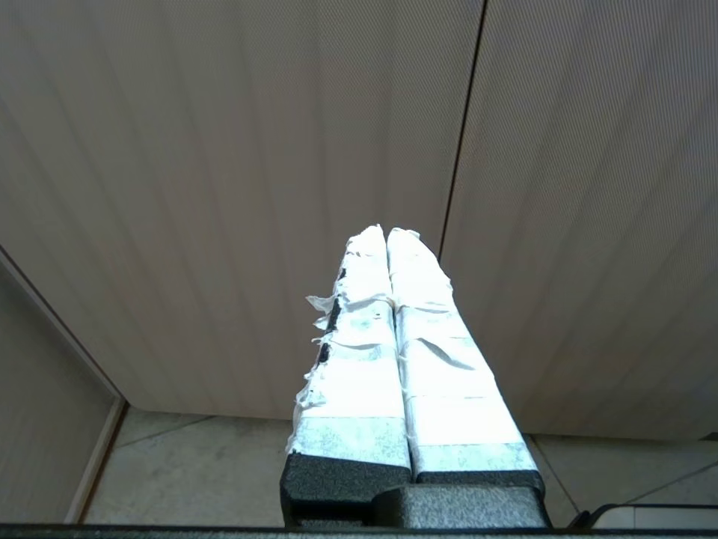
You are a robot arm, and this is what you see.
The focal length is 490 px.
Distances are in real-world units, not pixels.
The direct distance between point (199, 488) and point (338, 183) works out to 56.1 cm.
Weighing point (544, 357) against point (466, 58) for camera distance, the nearer is point (466, 58).
The photo places point (199, 488) at a depth of 71.7 cm.
The z-distance from the camera to point (338, 183) is 38.6 cm.
From the camera's viewpoint, the farther of point (77, 299) and point (339, 37) is point (77, 299).
